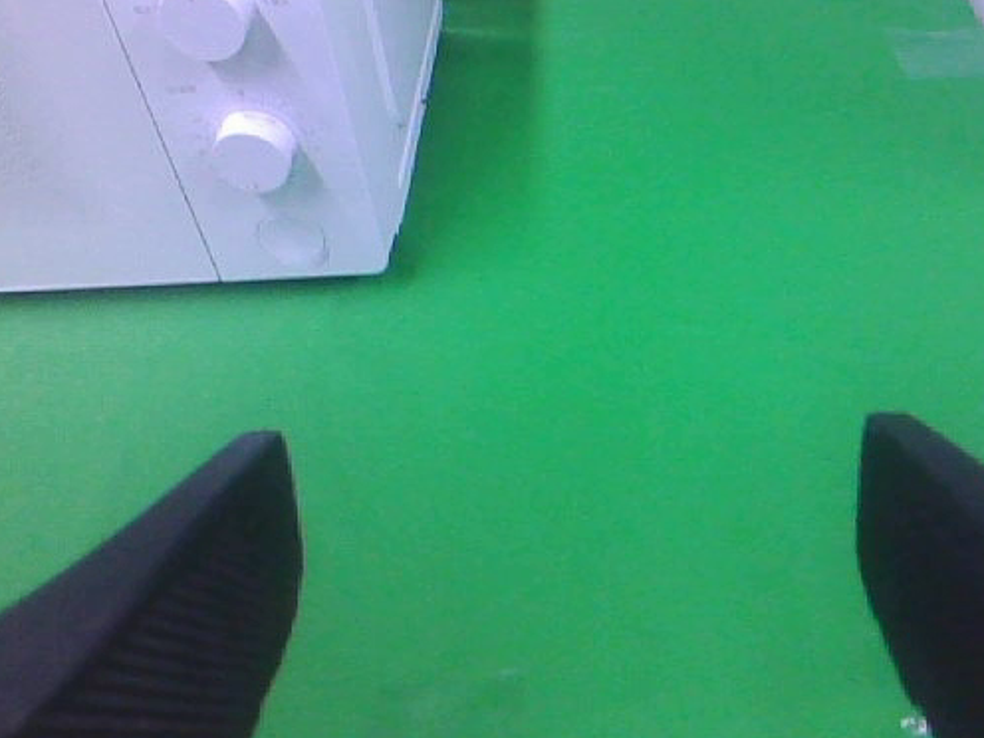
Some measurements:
1. I'm aiming for the knob located at <207, 8>: left or right from here? Reply in plain English.
left
2. How far above or below the gripper's pointing line does the knob located at <207, 8> sit in the in-hand camera? Reply in plain English.
The knob located at <207, 8> is 1.1 cm up.
3. I need the approach-axis distance from the fingertips to the knob located at <207, 8>. Reply in plain English.
31.7 cm more.
